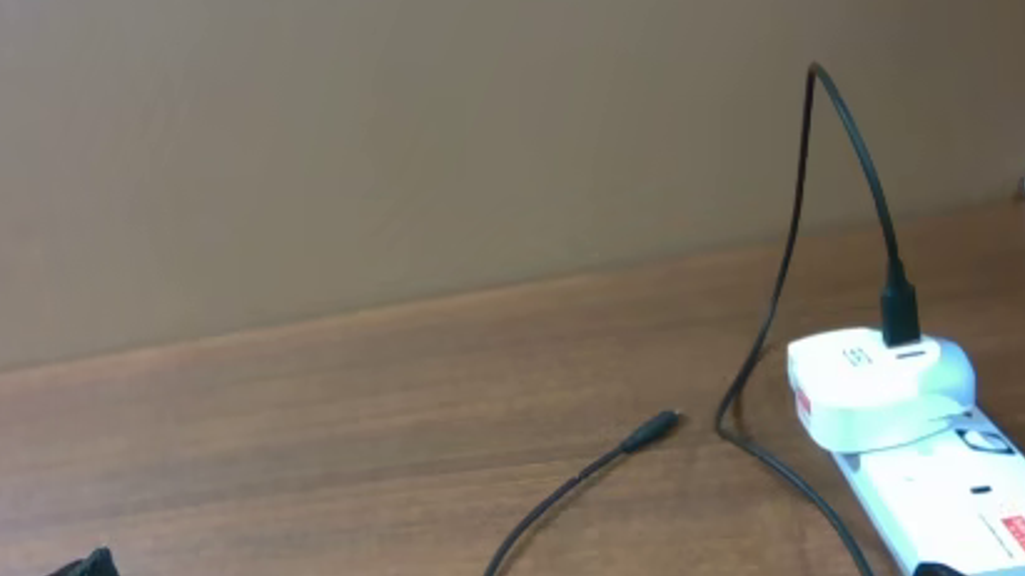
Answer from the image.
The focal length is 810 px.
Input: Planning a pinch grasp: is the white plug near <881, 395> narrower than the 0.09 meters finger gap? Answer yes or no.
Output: yes
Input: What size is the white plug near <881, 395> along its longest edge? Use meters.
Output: 0.071
